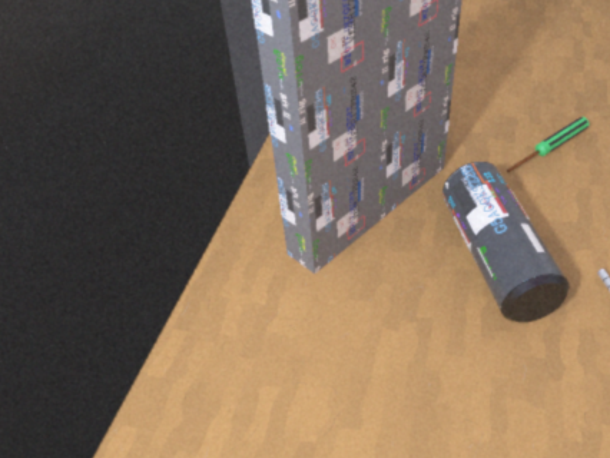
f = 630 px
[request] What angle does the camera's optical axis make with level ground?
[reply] 46 deg
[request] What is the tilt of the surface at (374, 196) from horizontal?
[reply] 90 deg
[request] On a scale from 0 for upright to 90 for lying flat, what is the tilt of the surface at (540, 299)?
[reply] 0 deg
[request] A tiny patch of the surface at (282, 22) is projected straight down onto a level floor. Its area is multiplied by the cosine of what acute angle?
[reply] 90 deg
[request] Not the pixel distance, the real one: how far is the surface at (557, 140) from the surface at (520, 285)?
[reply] 222 mm
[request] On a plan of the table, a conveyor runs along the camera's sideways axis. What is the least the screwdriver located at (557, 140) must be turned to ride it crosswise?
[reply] 59 deg
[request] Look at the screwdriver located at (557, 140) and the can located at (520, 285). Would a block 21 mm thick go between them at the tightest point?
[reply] Yes
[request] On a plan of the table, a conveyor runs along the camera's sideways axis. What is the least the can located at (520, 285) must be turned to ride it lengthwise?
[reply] 79 deg
